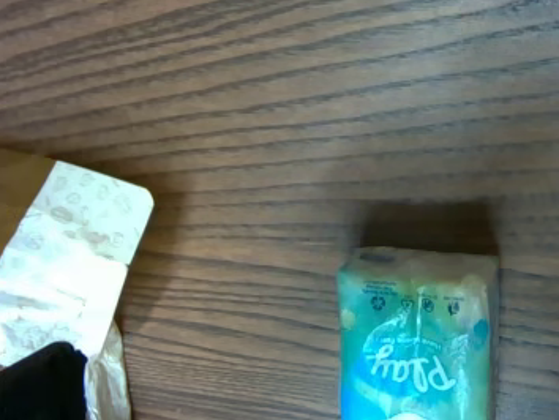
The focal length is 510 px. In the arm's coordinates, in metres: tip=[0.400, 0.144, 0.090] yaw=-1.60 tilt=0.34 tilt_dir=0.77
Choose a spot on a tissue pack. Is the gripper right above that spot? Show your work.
Tissue pack: pixel (422, 362)
Spot straight below the gripper: (413, 249)
Gap right in the picture: about 0.007 m
Gap up in the picture: about -0.027 m
Picture right, in the arm's axes = (cos(yaw), sin(yaw)) = (cos(-1.60), sin(-1.60)) = (-0.029, -1.000)
Picture up, in the arm's axes = (-sin(yaw), cos(yaw)) = (1.000, -0.029)
Move = gap right * picture right + gap up * picture up = 0.007 * (-0.029, -1.000) + (-0.027) * (1.000, -0.029) = (-0.027, -0.006) m
Goal = tip + move = (0.400, 0.144) + (-0.027, -0.006) = (0.373, 0.138) m
Length of the move = sqrt((-0.027)^2 + (-0.006)^2) = 0.028 m
Lined up (within 0.02 m)? 0.028 >= 0.02, so no
